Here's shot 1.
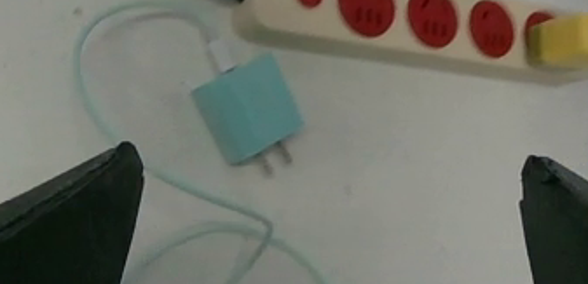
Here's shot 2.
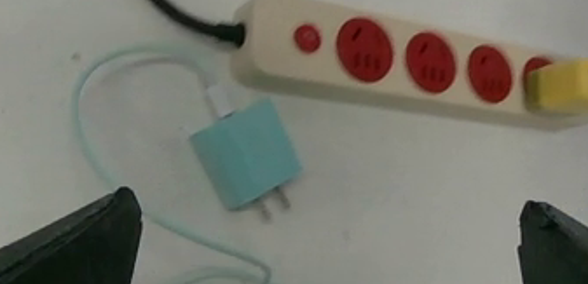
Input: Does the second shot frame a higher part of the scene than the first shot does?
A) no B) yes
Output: B)
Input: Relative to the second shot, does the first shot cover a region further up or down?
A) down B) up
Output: A)
